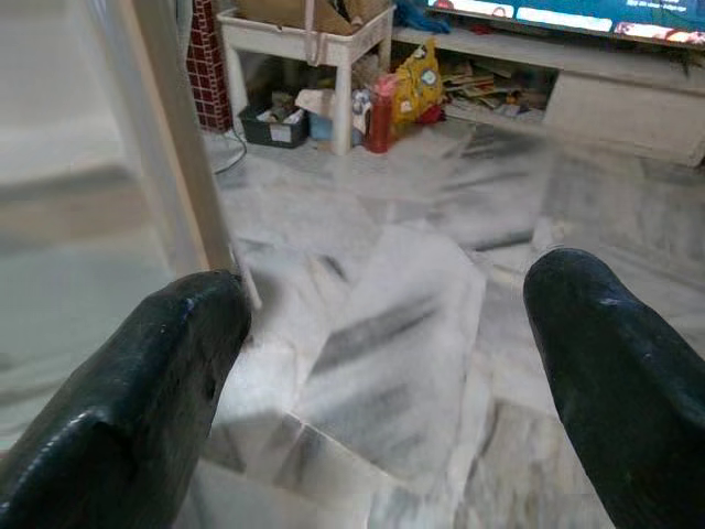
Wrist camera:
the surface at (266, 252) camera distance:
1.21 meters
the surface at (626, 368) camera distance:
0.07 meters
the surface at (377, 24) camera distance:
1.50 meters
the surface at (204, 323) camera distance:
0.08 meters
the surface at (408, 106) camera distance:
1.60 meters
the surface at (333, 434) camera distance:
0.85 meters
